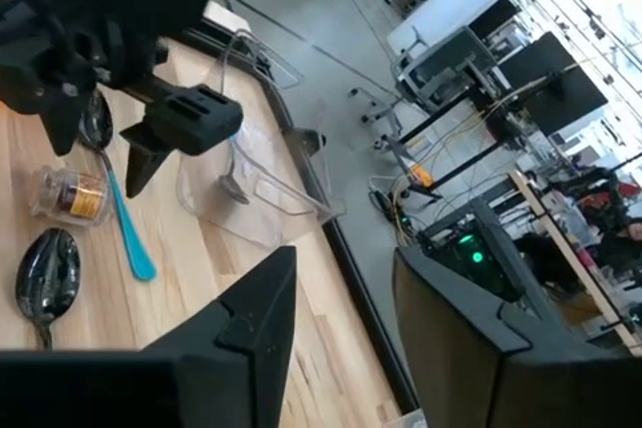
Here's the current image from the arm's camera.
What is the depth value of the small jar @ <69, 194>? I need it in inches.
Its depth is about 13.1 in.
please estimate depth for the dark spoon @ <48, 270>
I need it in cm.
Approximately 30.1 cm.
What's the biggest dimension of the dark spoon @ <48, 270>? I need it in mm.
around 63 mm
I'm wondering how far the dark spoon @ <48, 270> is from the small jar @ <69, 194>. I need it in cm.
Approximately 6.1 cm.
